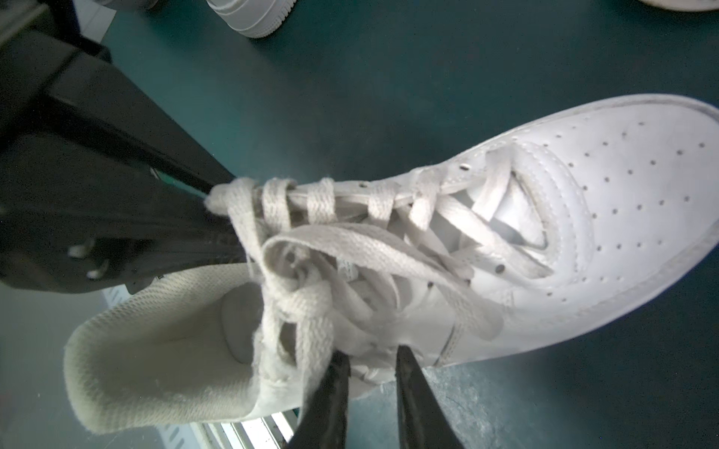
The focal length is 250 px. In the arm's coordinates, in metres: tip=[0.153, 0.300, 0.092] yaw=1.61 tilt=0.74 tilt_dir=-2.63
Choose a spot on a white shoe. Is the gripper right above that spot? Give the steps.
White shoe: pixel (540, 232)
Where the gripper would land: (408, 324)
Offset right in the picture ~ 0.066 m
Offset up in the picture ~ 0.047 m
Picture right, in the arm's axes = (cos(yaw), sin(yaw)) = (cos(1.61), sin(1.61)) = (-0.039, 0.999)
Picture up, in the arm's axes = (-sin(yaw), cos(yaw)) = (-0.999, -0.039)
Move = offset right * picture right + offset up * picture up = 0.066 * (-0.039, 0.999) + 0.047 * (-0.999, -0.039) = (-0.050, 0.064) m
New position = tip + move = (0.153, 0.300) + (-0.050, 0.064) = (0.103, 0.364) m
Length of the move = sqrt((-0.050)**2 + 0.064**2) = 0.081 m
Lined up (within 0.02 m)? 0.081 >= 0.02, so no
